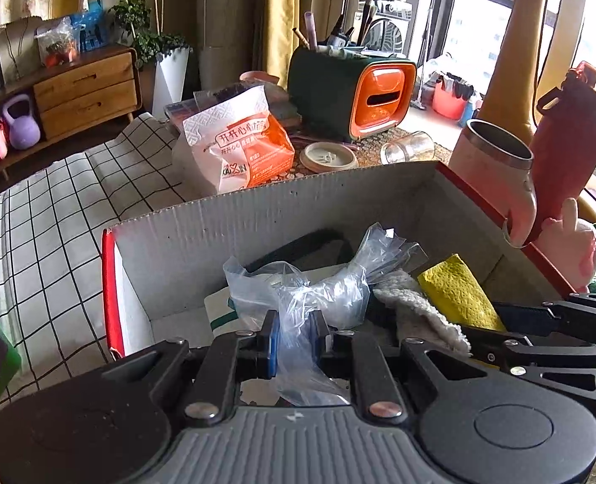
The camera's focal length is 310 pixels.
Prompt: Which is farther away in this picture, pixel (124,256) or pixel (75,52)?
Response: Comparing pixel (124,256) with pixel (75,52), the object at greater depth is pixel (75,52).

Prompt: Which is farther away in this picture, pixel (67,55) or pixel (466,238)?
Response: Comparing pixel (67,55) with pixel (466,238), the object at greater depth is pixel (67,55).

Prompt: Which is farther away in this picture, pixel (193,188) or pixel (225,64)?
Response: Comparing pixel (193,188) with pixel (225,64), the object at greater depth is pixel (225,64).

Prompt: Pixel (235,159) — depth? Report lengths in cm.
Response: The estimated depth of pixel (235,159) from the camera is 31.6 cm.

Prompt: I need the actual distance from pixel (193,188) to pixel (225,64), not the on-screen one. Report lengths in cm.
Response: Between pixel (193,188) and pixel (225,64), the distance is 139.9 cm.

